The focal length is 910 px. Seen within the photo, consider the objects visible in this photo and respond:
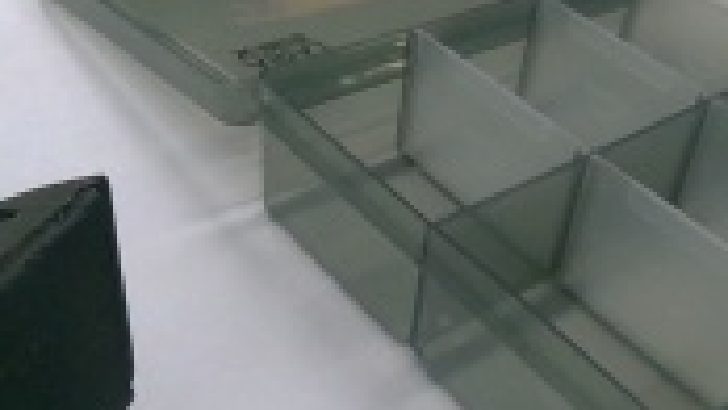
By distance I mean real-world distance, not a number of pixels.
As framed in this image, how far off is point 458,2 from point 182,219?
0.149 m

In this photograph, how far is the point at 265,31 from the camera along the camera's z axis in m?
0.299

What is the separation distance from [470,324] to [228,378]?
0.181ft

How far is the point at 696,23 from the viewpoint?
0.278 metres

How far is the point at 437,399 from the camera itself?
7.84 inches

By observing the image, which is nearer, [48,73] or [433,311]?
[433,311]

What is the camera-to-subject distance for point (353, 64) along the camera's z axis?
0.232m

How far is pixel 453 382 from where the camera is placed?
0.196 metres

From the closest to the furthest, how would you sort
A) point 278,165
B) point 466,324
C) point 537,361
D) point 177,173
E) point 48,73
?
point 537,361, point 466,324, point 278,165, point 177,173, point 48,73

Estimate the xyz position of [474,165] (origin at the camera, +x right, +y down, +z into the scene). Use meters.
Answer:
(0.030, -0.010, 0.237)

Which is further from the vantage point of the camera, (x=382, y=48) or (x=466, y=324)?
(x=382, y=48)

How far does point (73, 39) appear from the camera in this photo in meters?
0.303

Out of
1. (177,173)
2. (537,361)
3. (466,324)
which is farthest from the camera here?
(177,173)

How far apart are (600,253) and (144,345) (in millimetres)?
105

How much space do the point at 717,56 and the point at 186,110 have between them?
0.164 metres

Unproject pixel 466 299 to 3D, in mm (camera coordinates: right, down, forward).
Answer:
(20, 18, 173)

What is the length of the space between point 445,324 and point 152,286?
0.241 ft

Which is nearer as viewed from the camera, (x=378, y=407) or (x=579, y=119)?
(x=378, y=407)

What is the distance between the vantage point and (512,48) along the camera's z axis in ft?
0.885

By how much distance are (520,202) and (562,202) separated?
1.5 centimetres

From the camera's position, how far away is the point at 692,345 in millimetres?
195

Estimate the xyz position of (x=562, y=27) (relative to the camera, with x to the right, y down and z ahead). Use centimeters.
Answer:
(5.9, -5.2, 26.1)

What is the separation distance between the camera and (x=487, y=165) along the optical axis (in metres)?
0.233
